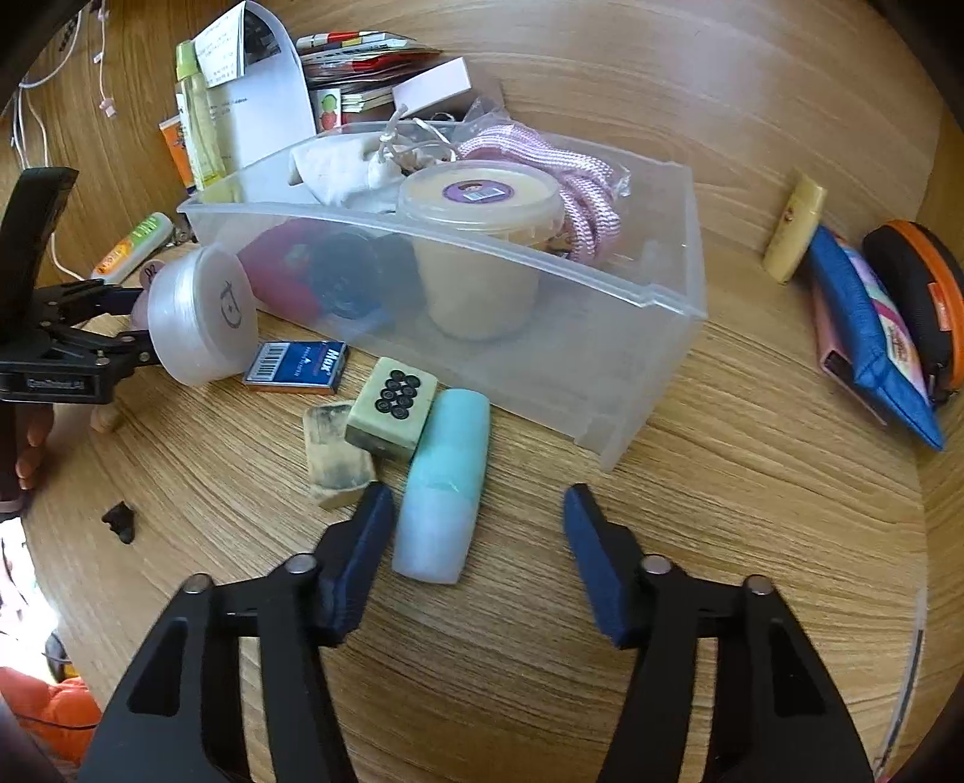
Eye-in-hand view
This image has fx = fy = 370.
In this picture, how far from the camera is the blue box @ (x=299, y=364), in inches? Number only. 6
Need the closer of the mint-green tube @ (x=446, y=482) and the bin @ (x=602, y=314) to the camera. bin
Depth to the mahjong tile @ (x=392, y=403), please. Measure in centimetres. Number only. 13
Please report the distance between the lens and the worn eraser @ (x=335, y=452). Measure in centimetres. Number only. 13
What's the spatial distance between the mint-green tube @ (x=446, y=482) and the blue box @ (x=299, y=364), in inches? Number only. 4
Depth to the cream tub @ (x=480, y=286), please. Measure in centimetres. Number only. 10
